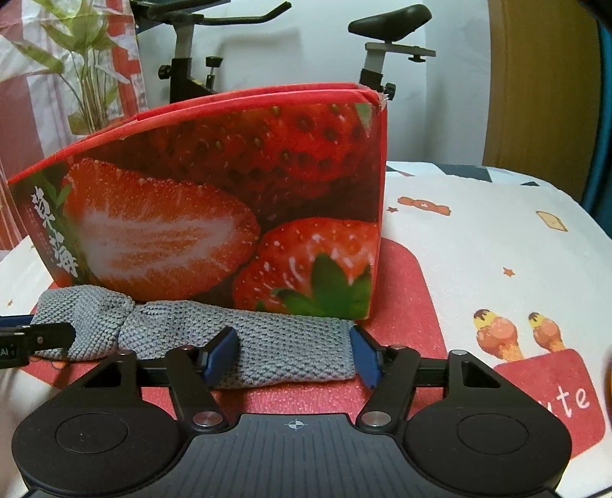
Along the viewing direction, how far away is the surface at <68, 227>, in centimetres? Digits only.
16.5
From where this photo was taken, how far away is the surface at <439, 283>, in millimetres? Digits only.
199
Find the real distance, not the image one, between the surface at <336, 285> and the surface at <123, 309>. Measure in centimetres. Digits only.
14.5
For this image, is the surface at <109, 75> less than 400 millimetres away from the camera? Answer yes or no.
No
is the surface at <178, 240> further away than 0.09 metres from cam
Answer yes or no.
Yes
